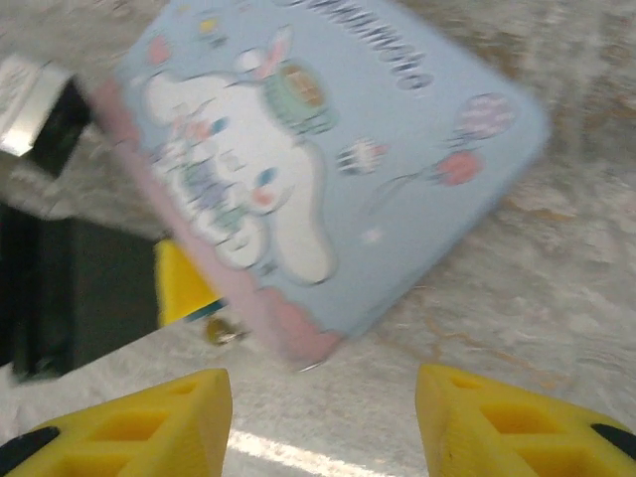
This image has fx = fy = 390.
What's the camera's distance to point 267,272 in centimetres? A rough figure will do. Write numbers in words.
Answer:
fifteen centimetres
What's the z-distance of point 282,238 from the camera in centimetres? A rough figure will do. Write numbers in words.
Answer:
fifteen centimetres
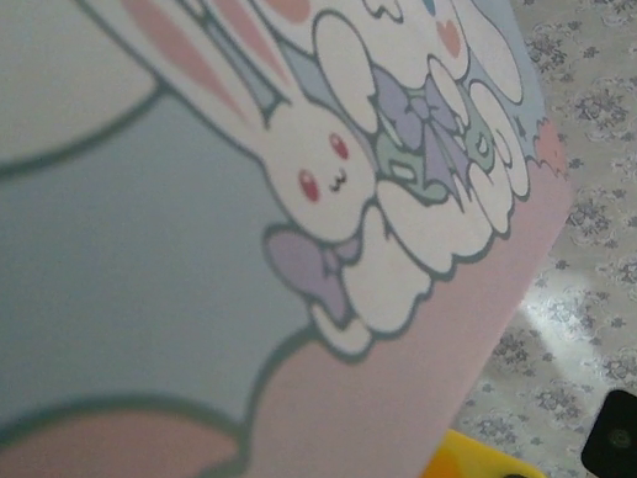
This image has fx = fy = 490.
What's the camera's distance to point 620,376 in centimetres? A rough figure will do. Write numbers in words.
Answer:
fifty-five centimetres
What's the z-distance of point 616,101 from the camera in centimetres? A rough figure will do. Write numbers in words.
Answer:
fifty-one centimetres
